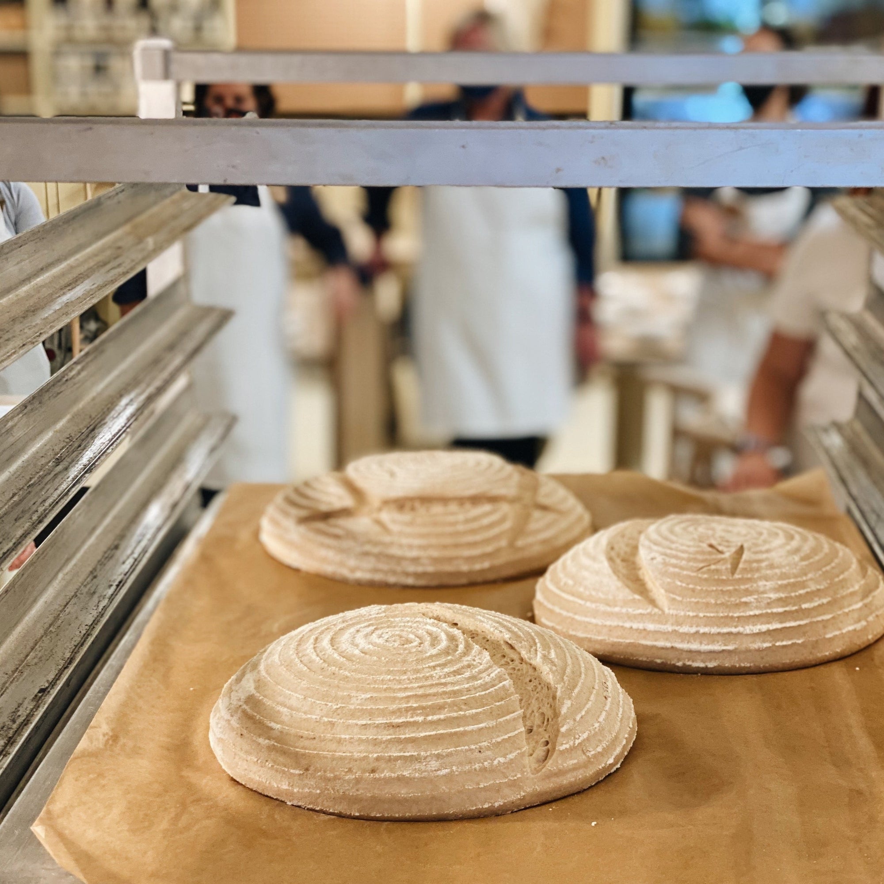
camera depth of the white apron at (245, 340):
492 cm
